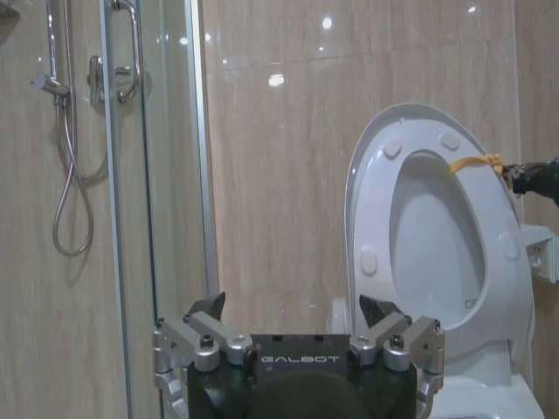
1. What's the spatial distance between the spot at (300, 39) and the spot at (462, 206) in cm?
It comes to 63.5 centimetres.
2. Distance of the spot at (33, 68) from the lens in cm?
Somewhere near 98.2 centimetres.
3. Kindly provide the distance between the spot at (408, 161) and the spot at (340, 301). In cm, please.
About 39.0 centimetres.
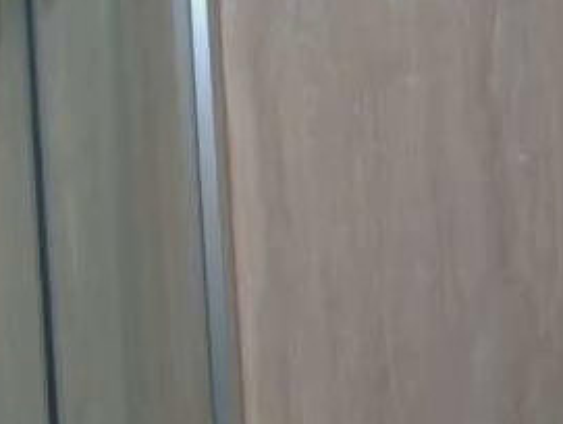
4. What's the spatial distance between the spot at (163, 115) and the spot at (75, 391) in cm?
It comes to 32.6 centimetres.
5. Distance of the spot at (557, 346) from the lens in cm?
Somewhere near 76.8 centimetres.
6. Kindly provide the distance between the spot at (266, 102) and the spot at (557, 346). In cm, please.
About 43.0 centimetres.
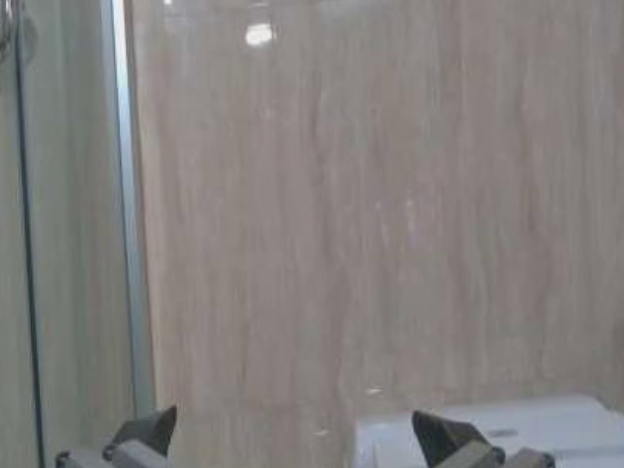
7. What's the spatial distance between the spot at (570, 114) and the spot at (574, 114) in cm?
It comes to 0.6 centimetres.
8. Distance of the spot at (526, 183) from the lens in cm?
Somewhere near 96.8 centimetres.
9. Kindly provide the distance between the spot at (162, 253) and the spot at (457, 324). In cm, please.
About 55.2 centimetres.
